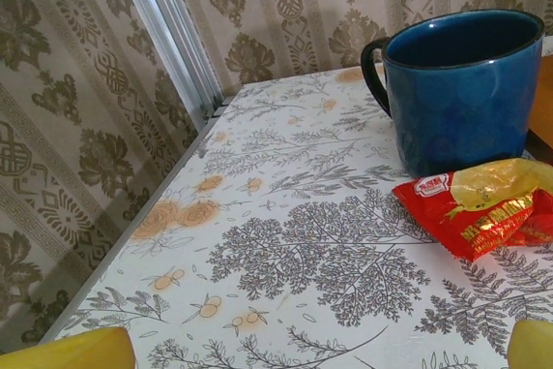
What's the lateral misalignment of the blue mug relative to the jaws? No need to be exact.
7 centimetres right
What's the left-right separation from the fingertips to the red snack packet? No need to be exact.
9 centimetres right
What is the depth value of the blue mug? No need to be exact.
20 centimetres
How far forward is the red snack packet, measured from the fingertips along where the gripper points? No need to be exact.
9 centimetres
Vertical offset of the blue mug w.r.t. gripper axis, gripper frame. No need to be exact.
4 centimetres up
